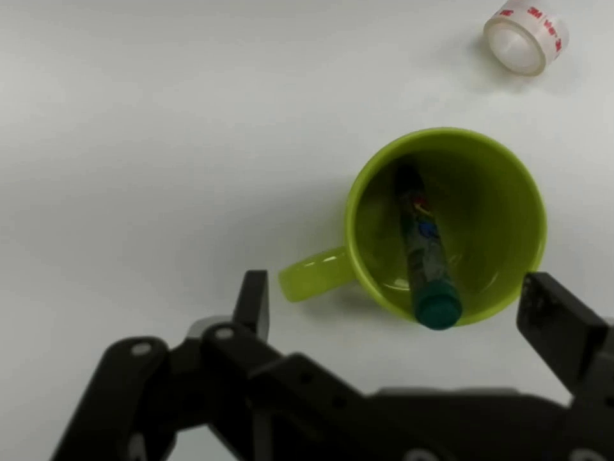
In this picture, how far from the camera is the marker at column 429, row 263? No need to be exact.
Around 20 centimetres

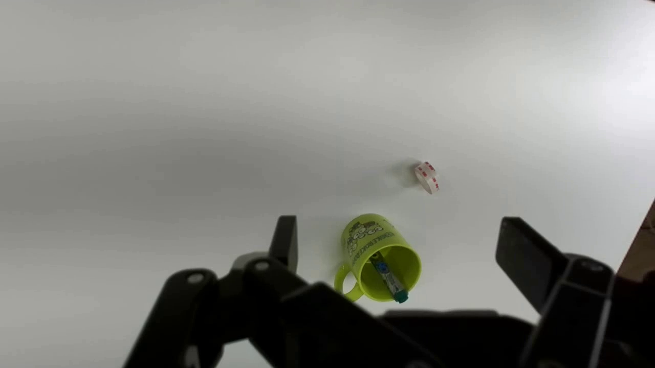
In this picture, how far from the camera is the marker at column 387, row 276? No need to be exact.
Around 50 centimetres

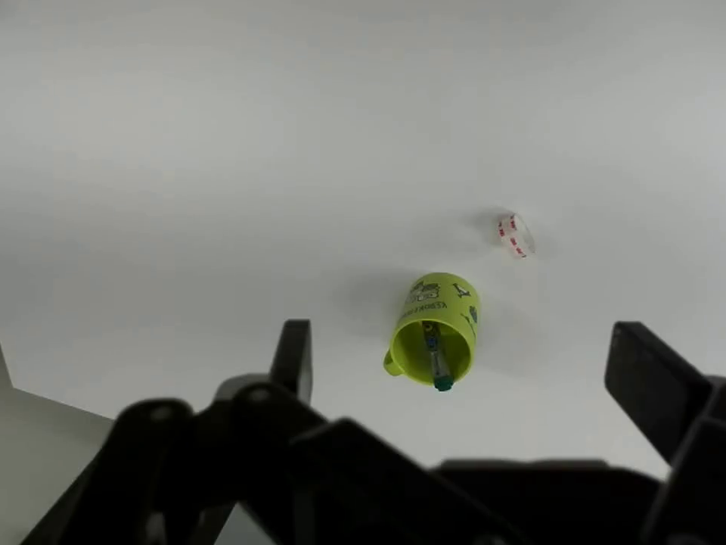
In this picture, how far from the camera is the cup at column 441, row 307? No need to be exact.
Around 56 centimetres

